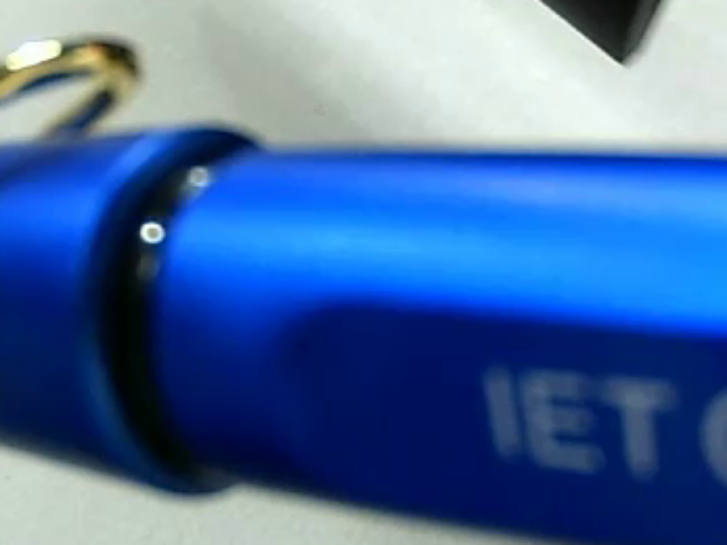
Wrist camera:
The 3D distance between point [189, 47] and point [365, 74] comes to 0.07 m.
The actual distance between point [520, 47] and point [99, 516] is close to 0.25 m.
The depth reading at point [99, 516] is 0.39 m.
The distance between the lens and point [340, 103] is 0.48 m.
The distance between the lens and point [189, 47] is 0.48 m.
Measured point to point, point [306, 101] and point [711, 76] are 0.17 m apart.
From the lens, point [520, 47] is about 0.50 m away.
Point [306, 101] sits 0.48 m from the camera.
